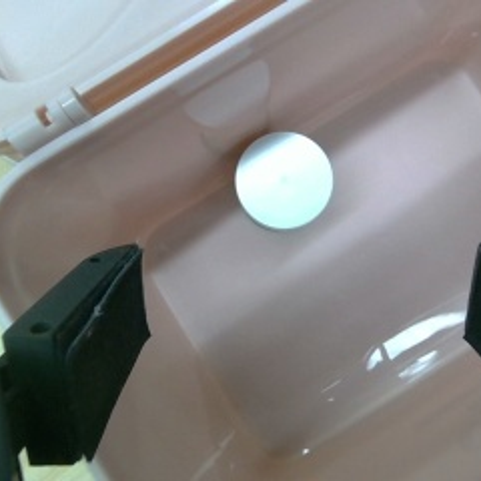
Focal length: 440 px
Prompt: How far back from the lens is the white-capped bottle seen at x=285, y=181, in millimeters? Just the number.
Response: 179

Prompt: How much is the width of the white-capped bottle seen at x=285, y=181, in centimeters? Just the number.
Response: 4.0

